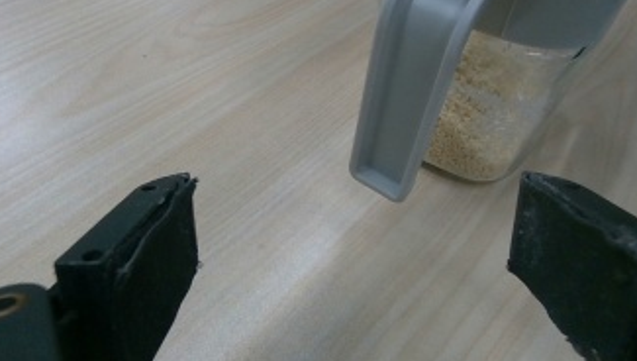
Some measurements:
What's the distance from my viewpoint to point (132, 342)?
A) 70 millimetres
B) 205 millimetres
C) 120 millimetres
A
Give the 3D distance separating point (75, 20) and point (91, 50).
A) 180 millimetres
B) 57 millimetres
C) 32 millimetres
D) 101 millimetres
C
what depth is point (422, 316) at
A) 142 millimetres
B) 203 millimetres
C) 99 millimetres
A
